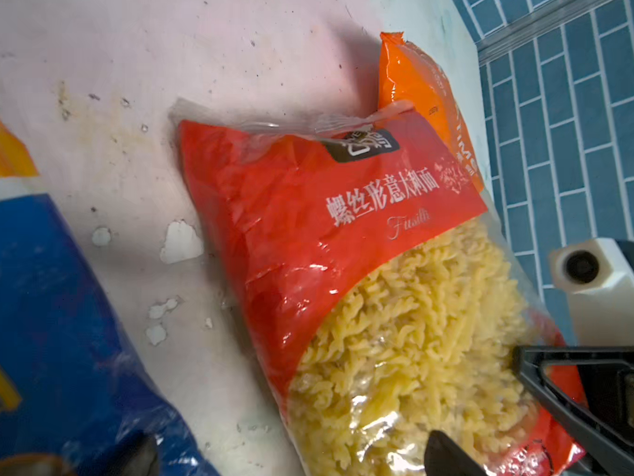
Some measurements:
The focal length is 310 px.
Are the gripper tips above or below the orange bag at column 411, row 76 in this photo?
below
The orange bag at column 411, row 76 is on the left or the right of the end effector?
right
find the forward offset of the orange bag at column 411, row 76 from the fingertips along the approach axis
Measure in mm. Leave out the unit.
206
